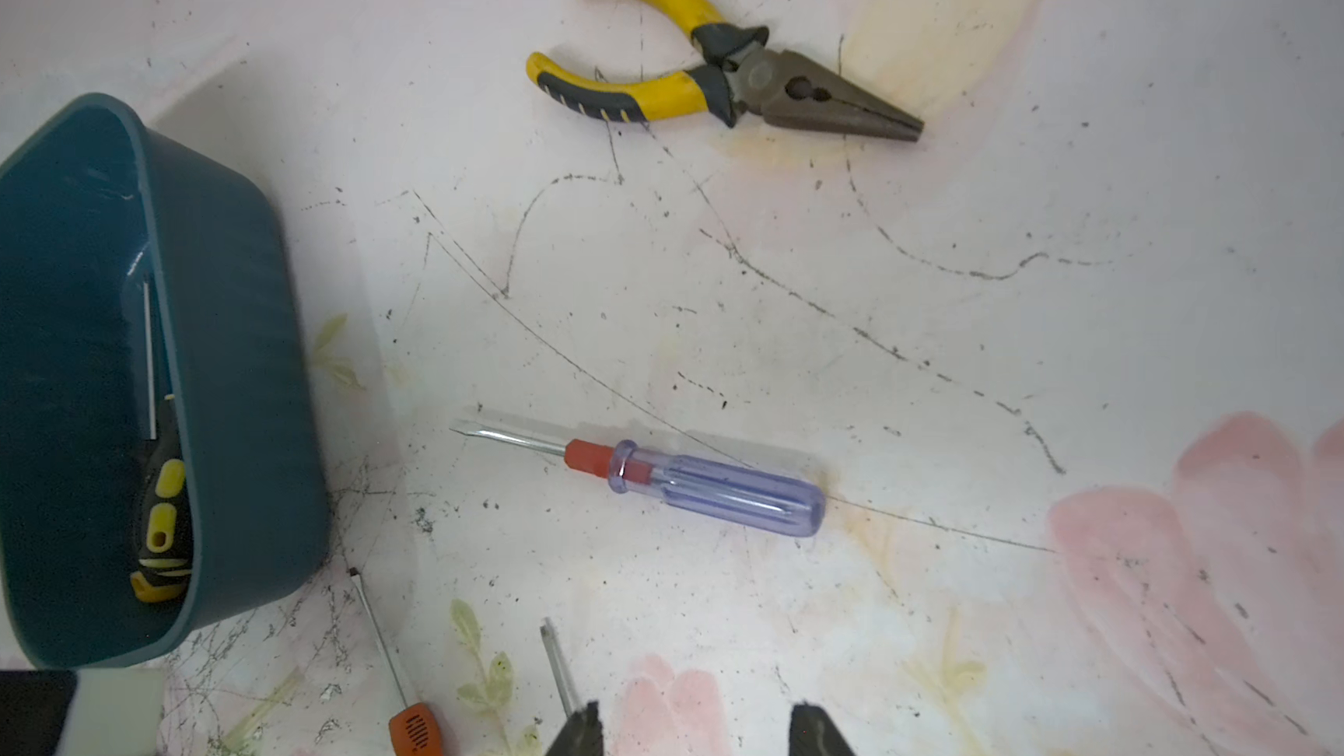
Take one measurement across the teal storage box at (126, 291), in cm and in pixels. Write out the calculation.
True size: about 23.5 cm
Opposite edges: (95, 93), (181, 643)
Apparent size = sqrt((181 - 95)^2 + (643 - 93)^2) = 557 px
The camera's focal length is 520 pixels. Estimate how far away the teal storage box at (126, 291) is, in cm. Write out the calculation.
Distance from the camera = focal length * true size / apparent size = 520 * 23.5 / 557 = 21.9 cm
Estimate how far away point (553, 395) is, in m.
0.23
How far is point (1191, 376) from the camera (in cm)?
16.0
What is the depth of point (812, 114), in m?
0.19
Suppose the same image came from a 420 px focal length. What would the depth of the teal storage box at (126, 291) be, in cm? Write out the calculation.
Distance from the camera = focal length * true size / apparent size = 420 * 23.5 / 557 = 17.7 cm
